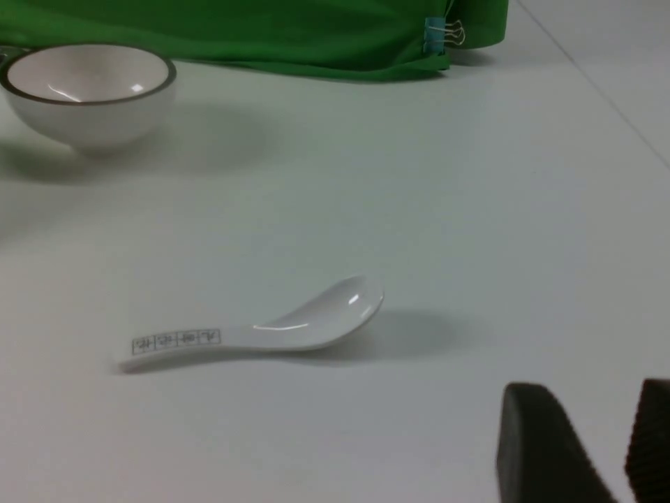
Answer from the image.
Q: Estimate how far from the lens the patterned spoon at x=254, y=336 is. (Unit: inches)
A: 12.5in from the camera.
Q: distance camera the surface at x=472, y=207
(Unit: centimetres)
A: 44.9cm.
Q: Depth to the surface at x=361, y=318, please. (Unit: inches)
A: Approximately 12.2in.
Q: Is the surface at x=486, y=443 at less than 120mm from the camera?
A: No.
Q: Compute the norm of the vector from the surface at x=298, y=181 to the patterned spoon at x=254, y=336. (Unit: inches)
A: It comes to 6.7in.
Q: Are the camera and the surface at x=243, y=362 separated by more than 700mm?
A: No.
